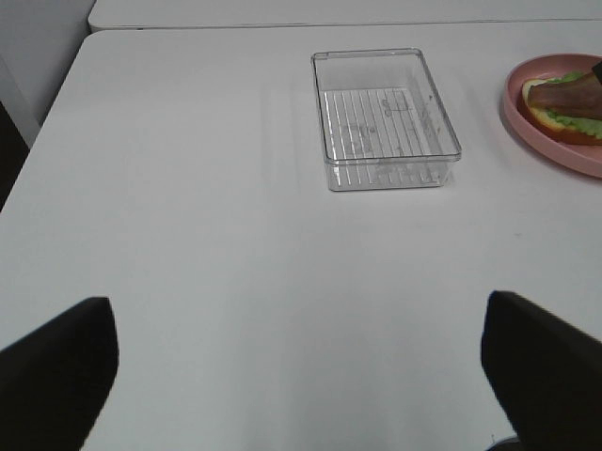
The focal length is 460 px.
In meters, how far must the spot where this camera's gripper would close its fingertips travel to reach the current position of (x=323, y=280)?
0.294

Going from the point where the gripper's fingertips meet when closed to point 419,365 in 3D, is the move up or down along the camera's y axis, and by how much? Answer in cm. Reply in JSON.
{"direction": "down", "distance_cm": 9.3}

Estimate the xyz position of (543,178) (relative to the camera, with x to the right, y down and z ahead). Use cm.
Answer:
(25.8, -2.8, 49.5)

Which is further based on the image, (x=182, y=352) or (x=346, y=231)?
(x=346, y=231)

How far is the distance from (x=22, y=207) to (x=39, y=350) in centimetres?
44.1

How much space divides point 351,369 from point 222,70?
42.8cm

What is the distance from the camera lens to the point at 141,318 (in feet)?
1.270

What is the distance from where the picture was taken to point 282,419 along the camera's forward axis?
0.335 m

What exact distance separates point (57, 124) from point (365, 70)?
0.373 meters

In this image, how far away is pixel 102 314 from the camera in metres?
0.112

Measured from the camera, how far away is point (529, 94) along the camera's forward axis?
544 mm

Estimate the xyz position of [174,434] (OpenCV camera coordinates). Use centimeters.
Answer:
(-8.8, 16.2, 32.9)

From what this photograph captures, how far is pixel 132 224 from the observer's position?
0.453 meters

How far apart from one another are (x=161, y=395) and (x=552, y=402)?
12.35 inches

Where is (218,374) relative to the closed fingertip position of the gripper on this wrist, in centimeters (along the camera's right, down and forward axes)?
(-6.1, 9.8, 23.6)

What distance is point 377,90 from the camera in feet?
1.950

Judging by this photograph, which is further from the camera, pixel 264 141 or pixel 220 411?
pixel 264 141

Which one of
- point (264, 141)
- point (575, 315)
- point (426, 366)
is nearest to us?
point (426, 366)

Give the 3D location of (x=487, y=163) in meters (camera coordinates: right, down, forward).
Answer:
(0.206, -0.045, 0.510)

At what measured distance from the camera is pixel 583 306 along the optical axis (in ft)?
1.302

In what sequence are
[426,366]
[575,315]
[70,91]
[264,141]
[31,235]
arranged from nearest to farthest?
[426,366]
[575,315]
[31,235]
[264,141]
[70,91]

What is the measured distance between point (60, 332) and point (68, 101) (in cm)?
55.8

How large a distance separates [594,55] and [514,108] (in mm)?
157

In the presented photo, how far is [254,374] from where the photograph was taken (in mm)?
357

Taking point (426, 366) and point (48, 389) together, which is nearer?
point (48, 389)

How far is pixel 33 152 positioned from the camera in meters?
0.518

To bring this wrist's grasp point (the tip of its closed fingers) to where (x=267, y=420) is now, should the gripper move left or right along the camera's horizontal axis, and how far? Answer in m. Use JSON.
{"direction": "left", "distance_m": 0.022}
